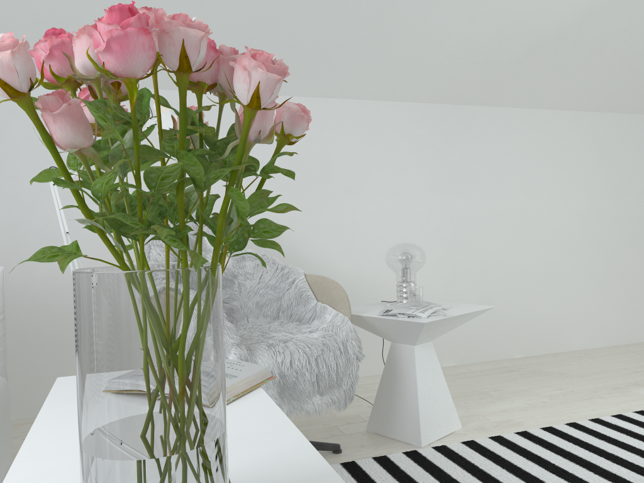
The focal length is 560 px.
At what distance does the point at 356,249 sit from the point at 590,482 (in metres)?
1.75

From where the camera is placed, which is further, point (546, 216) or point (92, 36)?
point (546, 216)

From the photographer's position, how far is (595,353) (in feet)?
12.1

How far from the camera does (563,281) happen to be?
12.3 ft

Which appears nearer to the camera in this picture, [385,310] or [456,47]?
[385,310]

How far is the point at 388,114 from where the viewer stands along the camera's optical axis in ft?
10.9

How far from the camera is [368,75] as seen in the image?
10.2ft

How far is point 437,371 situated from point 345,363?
0.51m

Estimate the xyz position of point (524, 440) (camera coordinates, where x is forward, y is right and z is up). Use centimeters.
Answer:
(222, 80, -79)

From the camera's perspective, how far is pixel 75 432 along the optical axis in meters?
0.99

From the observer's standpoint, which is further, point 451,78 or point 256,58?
point 451,78

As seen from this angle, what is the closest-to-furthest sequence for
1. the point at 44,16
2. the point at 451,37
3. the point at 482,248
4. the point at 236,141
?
1. the point at 236,141
2. the point at 44,16
3. the point at 451,37
4. the point at 482,248

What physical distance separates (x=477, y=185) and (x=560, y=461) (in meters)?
1.91

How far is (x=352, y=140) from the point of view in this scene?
10.7ft

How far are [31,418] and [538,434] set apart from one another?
7.62 feet

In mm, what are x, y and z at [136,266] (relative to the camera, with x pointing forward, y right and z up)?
(711, -237, -32)

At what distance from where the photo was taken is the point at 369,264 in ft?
10.8

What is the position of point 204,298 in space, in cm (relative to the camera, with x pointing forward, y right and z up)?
(60, -13, -6)

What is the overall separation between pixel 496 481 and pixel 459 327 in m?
1.66

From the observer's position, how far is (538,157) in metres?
3.68

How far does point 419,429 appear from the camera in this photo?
220 cm

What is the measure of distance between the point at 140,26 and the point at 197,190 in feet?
0.53

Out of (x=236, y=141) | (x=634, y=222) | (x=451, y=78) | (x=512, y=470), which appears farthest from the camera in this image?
(x=634, y=222)
